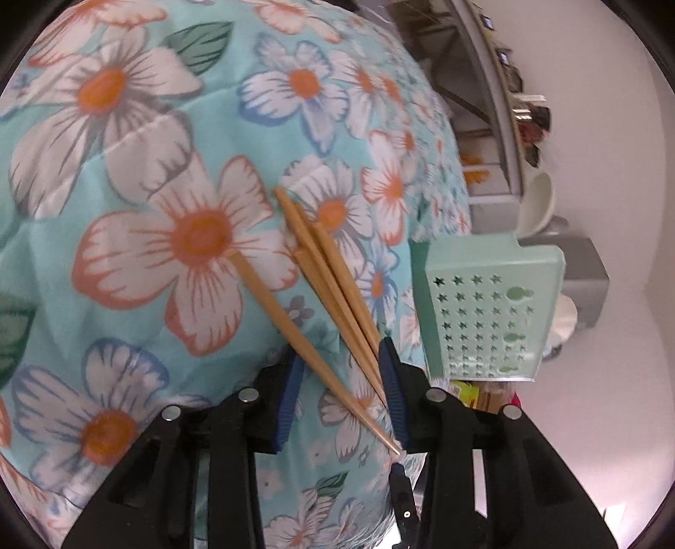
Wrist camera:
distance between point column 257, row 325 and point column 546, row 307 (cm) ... 22.0
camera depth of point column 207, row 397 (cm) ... 6.9
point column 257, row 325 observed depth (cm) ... 8.6
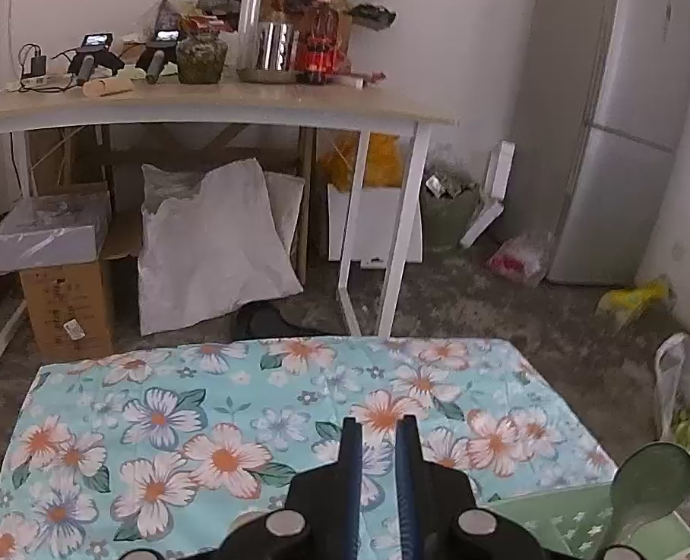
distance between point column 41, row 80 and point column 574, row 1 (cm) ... 201.0
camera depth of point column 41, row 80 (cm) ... 110.9
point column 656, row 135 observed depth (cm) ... 163.4
